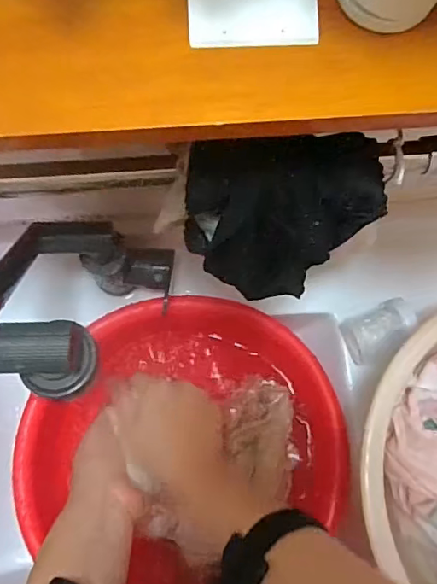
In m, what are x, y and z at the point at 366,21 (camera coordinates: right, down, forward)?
(0.062, -0.113, 0.212)

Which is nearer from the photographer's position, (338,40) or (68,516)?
(338,40)

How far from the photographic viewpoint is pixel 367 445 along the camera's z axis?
44.7 centimetres

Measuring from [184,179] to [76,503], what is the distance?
0.982ft

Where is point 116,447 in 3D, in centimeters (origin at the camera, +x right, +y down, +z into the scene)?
(-9.6, 14.6, 48.4)

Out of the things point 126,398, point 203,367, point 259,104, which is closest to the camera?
point 259,104

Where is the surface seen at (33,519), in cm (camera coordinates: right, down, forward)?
(-17.5, 21.5, 48.9)

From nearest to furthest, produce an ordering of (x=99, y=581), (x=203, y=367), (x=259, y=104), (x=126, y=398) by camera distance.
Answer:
(x=259, y=104), (x=99, y=581), (x=126, y=398), (x=203, y=367)

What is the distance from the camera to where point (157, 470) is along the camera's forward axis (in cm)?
44.5

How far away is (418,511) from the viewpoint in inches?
18.92

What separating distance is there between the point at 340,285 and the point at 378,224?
0.271 ft

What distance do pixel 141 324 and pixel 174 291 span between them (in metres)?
0.054

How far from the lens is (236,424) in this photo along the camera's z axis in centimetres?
59.9

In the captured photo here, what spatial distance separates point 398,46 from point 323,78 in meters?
0.036

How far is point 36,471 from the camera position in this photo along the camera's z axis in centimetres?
50.2

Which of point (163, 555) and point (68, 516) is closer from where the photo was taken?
point (68, 516)

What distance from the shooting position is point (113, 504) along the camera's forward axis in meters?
0.436

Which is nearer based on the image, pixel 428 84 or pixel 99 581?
pixel 428 84

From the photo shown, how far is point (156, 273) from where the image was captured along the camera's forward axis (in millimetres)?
520

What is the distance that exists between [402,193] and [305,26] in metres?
0.401

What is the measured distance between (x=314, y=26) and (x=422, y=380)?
1.153 feet

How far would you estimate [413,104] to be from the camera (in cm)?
20.8

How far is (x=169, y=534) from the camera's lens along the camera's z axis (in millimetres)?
564
